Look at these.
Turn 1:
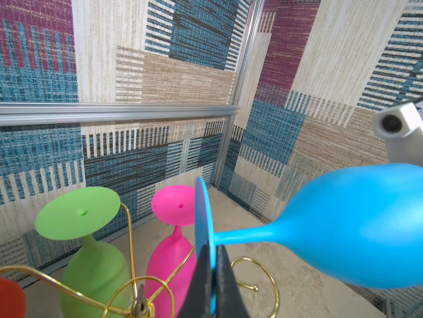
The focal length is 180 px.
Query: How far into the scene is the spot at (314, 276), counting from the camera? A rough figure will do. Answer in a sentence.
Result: I'd say 595 millimetres.
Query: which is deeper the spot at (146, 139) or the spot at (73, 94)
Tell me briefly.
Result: the spot at (146, 139)
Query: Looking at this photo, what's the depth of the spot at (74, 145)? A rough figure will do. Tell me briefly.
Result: 417 millimetres.
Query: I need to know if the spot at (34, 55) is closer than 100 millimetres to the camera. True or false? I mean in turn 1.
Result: false
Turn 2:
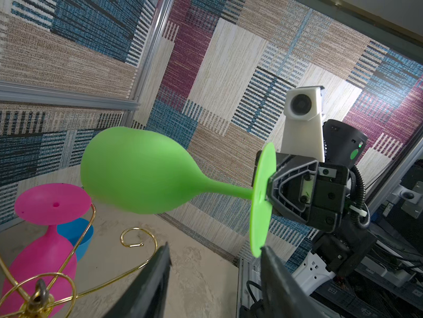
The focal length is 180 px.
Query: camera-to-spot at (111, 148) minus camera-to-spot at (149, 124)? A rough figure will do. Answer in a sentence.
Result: That's about -643 millimetres.
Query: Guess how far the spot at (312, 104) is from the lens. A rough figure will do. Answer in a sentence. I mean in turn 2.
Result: I'd estimate 191 millimetres.
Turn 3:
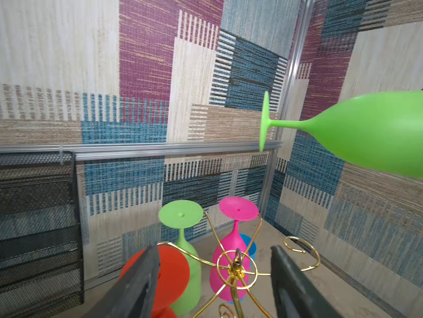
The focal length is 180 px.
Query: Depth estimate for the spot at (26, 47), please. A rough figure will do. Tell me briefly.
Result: Looks like 332 millimetres.
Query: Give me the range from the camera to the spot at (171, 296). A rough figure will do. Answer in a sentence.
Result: I'd say 182 millimetres.
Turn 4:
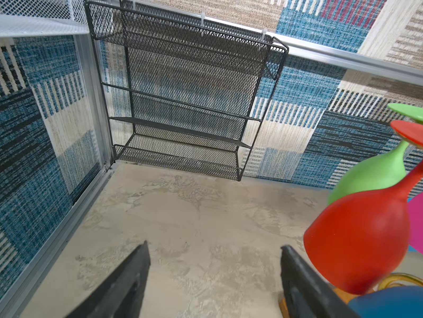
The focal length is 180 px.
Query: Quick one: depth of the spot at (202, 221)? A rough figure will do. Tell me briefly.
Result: Roughly 451 millimetres from the viewpoint.
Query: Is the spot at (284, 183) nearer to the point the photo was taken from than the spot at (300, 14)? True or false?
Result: false
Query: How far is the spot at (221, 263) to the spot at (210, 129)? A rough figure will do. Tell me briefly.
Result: Just about 325 millimetres.
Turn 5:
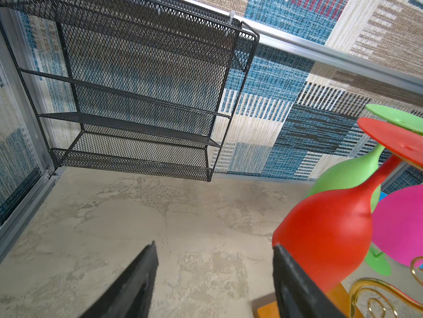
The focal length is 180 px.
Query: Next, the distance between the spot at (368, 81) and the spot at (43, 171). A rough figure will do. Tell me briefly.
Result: Somewhere around 927 millimetres.
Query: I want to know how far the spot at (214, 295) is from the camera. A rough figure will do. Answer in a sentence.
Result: The spot at (214, 295) sits about 335 millimetres away.
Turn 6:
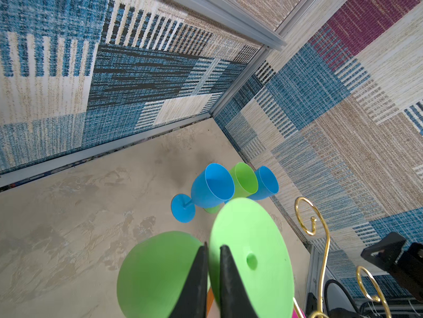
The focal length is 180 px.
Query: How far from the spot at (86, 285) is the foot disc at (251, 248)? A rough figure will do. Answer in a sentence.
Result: The distance is about 347 millimetres.
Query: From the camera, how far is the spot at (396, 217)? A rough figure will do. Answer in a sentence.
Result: It's roughly 603 millimetres from the lens.
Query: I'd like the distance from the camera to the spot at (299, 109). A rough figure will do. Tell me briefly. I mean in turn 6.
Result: 659 millimetres, roughly.
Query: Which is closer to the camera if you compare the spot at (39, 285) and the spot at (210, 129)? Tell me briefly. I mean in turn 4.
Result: Going with the spot at (39, 285).
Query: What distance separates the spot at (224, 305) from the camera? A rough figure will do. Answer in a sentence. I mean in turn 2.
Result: Its depth is about 611 millimetres.
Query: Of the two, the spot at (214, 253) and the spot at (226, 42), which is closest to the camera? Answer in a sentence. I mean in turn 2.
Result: The spot at (226, 42) is closer.
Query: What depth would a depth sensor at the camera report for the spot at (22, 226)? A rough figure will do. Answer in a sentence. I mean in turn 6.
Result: It's roughly 305 millimetres from the lens.
